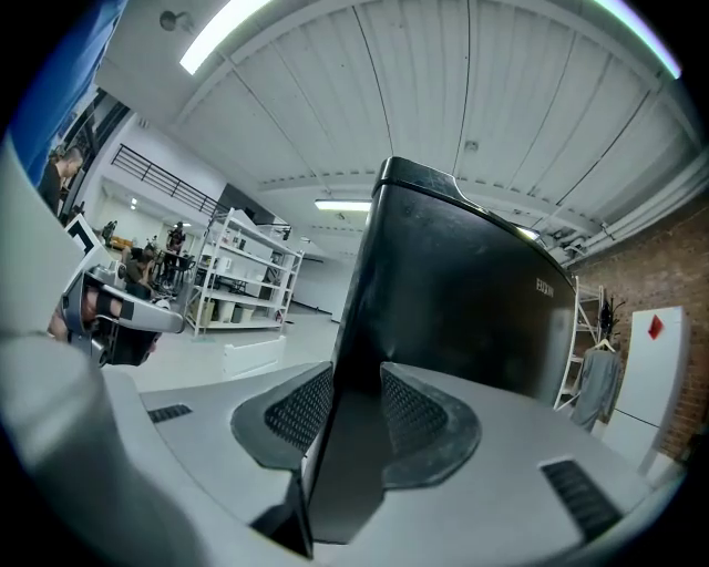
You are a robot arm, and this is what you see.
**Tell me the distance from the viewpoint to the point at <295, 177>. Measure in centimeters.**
Approximately 253.3cm.

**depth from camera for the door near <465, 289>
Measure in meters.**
Depth: 0.116m.

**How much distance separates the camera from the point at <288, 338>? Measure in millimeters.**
Maybe 3282mm.

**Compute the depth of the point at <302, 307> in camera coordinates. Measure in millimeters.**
The point at <302, 307> sits about 5507mm away.

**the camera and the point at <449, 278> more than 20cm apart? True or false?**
false

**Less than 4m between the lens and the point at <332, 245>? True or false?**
false

